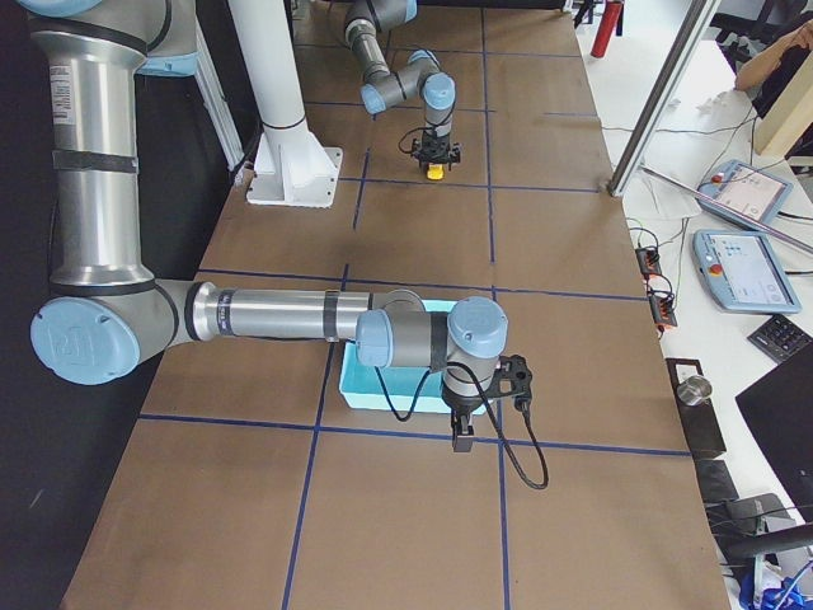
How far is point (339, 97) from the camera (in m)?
1.74
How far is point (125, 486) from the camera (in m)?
0.96
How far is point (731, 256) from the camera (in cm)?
141.7
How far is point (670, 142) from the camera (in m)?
1.76
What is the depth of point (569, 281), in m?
1.25
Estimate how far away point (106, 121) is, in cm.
55.1
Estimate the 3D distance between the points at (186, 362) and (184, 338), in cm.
43.4
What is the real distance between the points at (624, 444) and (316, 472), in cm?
65.5
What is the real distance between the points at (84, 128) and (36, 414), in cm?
59.9
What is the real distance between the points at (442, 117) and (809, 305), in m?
1.17
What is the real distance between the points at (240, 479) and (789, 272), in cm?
158.8
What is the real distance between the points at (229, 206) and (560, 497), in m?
1.18
